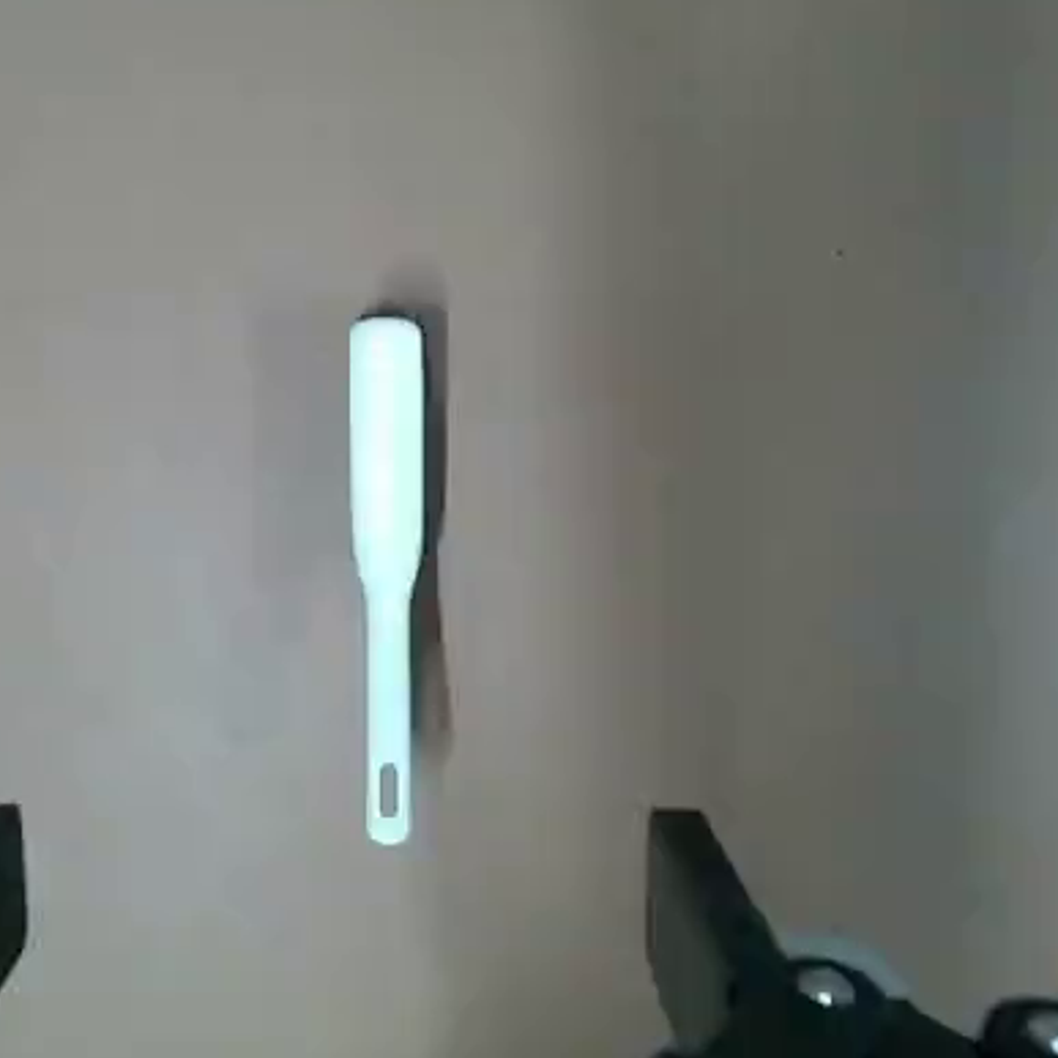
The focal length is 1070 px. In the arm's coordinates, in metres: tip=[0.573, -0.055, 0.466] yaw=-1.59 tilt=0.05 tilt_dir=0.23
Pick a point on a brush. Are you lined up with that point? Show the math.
Brush: at (386, 564)
Spot straight below the gripper: (405, 517)
Gap right in the picture ~ -0.011 m
Gap up in the picture ~ -0.025 m
Picture right, in the arm's axes = (cos(yaw), sin(yaw)) = (cos(-1.59), sin(-1.59)) = (-0.019, -1.000)
Picture up, in the arm's axes = (-sin(yaw), cos(yaw)) = (1.000, -0.019)
Move = gap right * picture right + gap up * picture up = -0.011 * (-0.019, -1.000) + (-0.025) * (1.000, -0.019) = (-0.025, 0.011) m
Goal = tip + move = (0.573, -0.055) + (-0.025, 0.011) = (0.548, -0.044) m
Distance to move = sqrt((-0.025)**2 + 0.011**2) = 0.027 m
Lined up (within 0.02 m)? 0.027 >= 0.02, so no
